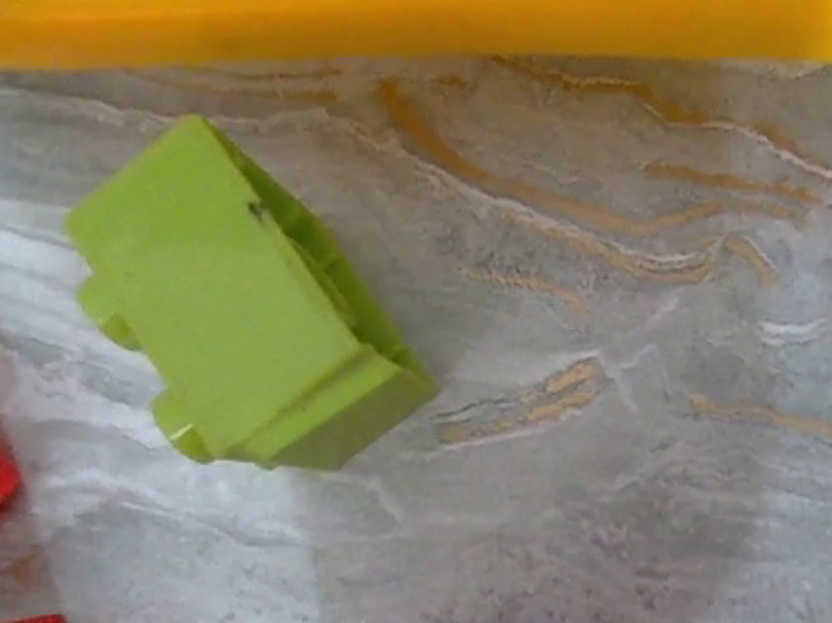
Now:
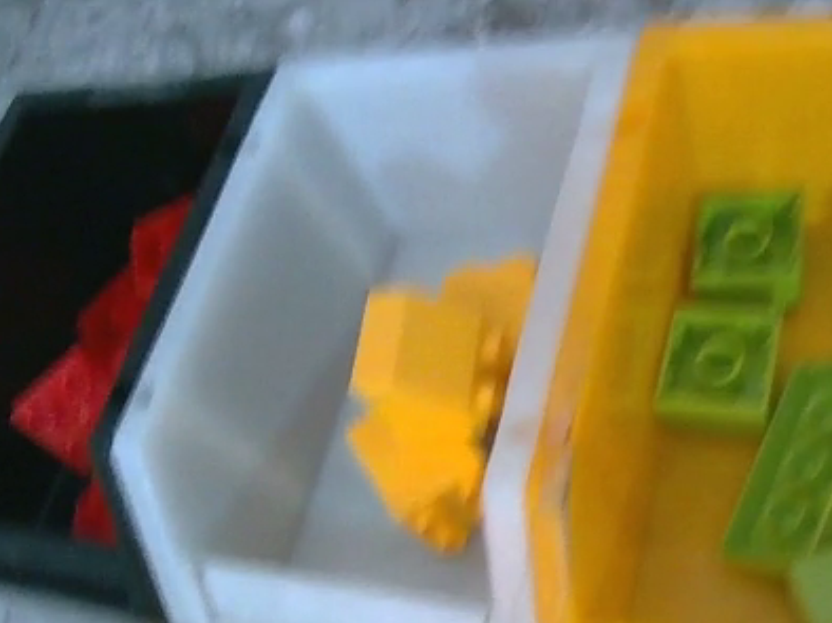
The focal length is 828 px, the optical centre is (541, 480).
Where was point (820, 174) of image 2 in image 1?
out of view
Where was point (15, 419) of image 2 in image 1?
out of view
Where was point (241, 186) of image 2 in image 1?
out of view
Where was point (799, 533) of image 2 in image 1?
out of view
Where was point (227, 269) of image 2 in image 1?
out of view
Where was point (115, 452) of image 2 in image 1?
out of view
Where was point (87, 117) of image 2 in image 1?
out of view
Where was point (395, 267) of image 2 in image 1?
out of view
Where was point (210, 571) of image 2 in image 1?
out of view
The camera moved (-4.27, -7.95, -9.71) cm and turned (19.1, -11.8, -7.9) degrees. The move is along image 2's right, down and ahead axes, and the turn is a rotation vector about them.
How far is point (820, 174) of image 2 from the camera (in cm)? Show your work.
Same point in image 1: out of view, so can't triangulate
Depth by eye ≈ 24.7 cm
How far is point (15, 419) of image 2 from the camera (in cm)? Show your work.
Same point in image 1: out of view, so can't triangulate
Depth by eye ≈ 29.4 cm
